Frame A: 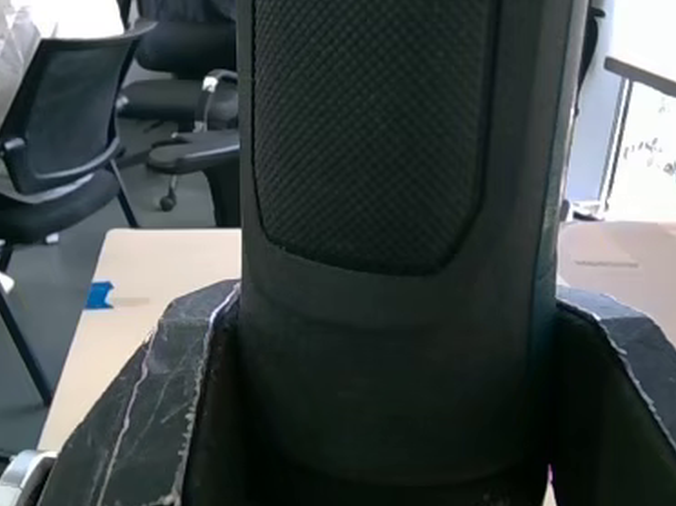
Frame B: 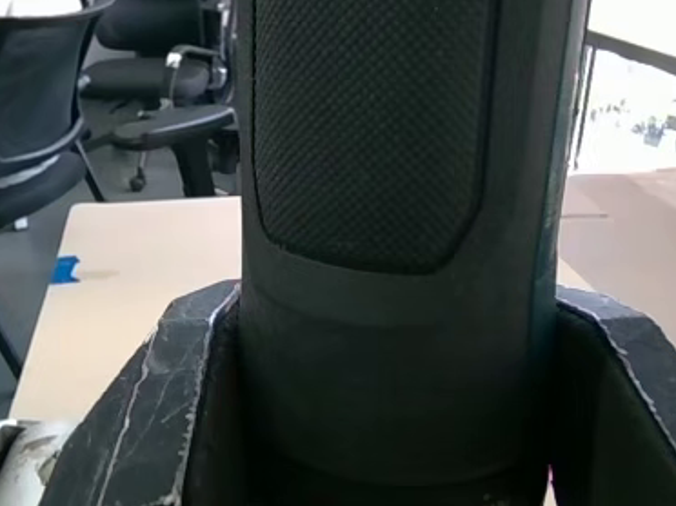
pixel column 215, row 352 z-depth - 0.074 meters.
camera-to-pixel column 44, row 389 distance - 0.410 meters.
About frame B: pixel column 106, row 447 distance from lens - 0.063 meters.
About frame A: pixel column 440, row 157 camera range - 0.062 meters.
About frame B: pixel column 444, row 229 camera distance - 0.064 meters.
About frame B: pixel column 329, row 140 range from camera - 0.063 meters.
